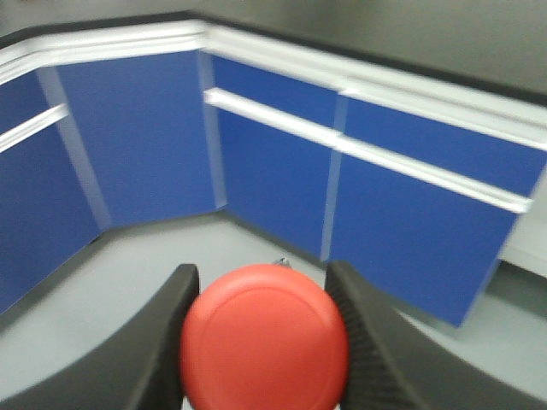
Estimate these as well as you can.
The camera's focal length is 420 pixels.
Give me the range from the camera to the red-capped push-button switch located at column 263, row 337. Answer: 3.8 in
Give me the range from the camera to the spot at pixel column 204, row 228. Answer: 60.9 in
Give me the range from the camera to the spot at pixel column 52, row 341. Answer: 48.8 in
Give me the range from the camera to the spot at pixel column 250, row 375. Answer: 3.7 in
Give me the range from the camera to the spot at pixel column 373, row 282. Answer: 46.6 in
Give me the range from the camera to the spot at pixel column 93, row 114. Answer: 44.3 in
